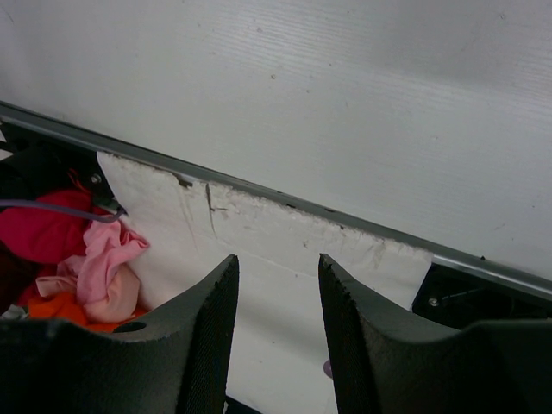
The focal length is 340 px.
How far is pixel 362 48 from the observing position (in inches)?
9.25

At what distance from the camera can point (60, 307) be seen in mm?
541

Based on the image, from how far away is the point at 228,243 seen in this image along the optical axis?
1.401 ft

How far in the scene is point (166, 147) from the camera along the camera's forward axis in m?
0.380

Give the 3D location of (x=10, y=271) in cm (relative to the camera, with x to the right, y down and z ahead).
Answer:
(-44.3, 9.6, 54.5)

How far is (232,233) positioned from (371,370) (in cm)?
35.4

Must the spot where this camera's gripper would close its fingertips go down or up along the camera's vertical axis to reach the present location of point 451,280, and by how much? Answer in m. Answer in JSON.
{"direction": "down", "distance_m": 0.046}

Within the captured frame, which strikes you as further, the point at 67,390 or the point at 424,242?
the point at 424,242

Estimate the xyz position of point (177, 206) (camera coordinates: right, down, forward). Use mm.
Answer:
(-131, -7, 422)

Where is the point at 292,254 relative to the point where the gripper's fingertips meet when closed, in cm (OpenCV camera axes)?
(1.3, 3.0, 23.6)

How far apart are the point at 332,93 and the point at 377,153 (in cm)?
6.0

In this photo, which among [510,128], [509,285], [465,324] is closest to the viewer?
[510,128]

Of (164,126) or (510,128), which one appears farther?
(164,126)

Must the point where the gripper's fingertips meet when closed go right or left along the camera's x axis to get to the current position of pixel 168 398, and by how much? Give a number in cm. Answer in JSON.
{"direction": "left", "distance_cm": 1.9}

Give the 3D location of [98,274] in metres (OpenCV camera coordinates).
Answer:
(-0.307, 0.104, 0.562)

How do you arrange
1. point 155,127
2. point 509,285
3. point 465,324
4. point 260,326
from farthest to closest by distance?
point 260,326
point 155,127
point 465,324
point 509,285

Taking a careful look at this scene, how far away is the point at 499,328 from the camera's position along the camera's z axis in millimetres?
34

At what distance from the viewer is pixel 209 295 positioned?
9.8 cm

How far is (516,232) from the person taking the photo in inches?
10.46

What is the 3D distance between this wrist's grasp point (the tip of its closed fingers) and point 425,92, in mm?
166

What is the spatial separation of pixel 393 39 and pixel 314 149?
10.8cm

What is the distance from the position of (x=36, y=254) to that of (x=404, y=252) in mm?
529

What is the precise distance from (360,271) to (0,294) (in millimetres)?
578

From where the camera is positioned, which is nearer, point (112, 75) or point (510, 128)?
point (510, 128)

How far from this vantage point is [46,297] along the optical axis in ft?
1.834

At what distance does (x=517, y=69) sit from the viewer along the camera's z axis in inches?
8.07

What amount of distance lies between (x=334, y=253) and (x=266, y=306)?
179 millimetres
